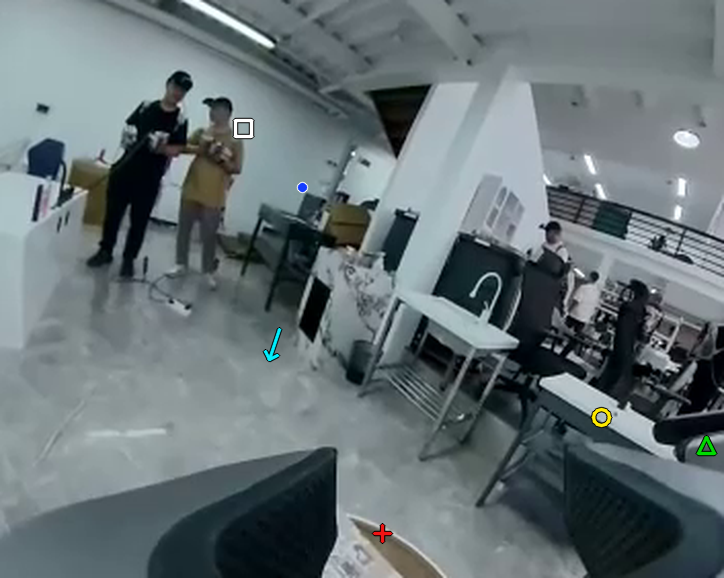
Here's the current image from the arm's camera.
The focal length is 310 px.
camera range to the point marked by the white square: 4.36 m
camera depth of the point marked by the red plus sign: 0.66 m
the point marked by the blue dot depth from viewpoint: 5.23 m
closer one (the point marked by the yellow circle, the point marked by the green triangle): the point marked by the green triangle
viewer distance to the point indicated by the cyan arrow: 2.19 m
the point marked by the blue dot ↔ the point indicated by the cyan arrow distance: 3.76 m
